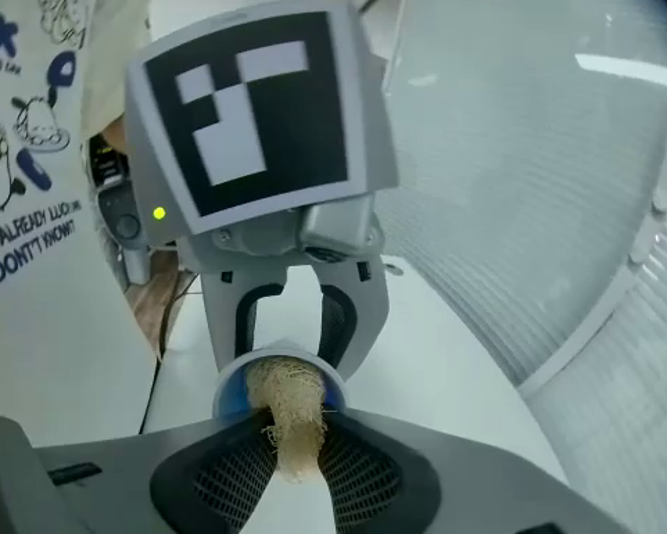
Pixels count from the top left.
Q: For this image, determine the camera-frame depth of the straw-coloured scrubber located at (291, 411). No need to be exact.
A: 7 cm
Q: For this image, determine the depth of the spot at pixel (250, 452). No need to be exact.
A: 5 cm
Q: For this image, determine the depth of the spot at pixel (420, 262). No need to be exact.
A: 69 cm
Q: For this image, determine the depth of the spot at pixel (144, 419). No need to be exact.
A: 13 cm
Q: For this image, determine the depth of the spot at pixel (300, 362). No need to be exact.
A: 9 cm
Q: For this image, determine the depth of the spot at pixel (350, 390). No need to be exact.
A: 24 cm
